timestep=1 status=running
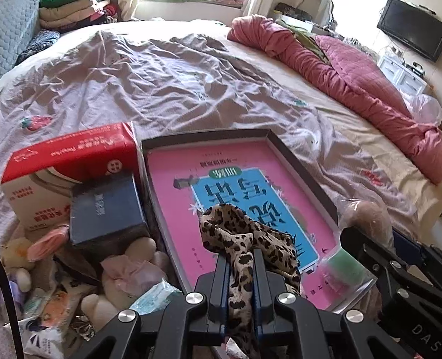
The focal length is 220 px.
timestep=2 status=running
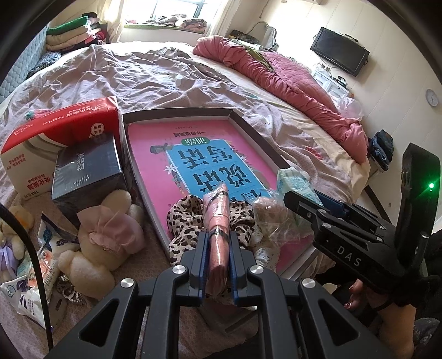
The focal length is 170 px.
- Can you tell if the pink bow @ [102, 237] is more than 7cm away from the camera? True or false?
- true
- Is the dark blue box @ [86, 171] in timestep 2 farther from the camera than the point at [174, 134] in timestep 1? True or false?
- false
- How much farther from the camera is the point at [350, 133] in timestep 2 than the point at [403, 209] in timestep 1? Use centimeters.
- 23.4cm
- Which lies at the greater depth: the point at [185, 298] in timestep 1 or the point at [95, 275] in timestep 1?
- the point at [95, 275] in timestep 1
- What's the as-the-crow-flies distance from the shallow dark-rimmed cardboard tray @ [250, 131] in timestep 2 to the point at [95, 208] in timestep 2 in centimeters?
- 28.7cm
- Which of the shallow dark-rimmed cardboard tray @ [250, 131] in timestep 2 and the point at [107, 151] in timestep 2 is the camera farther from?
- the shallow dark-rimmed cardboard tray @ [250, 131] in timestep 2
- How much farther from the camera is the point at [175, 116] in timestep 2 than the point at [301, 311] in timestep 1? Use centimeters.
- 20.8cm
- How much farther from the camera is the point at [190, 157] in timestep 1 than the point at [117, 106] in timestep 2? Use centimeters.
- 17.1cm
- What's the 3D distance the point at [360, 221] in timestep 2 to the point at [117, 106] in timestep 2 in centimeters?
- 30.3cm
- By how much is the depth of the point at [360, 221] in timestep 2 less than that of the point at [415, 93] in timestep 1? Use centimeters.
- 110.3cm
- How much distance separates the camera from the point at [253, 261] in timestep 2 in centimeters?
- 8.7cm
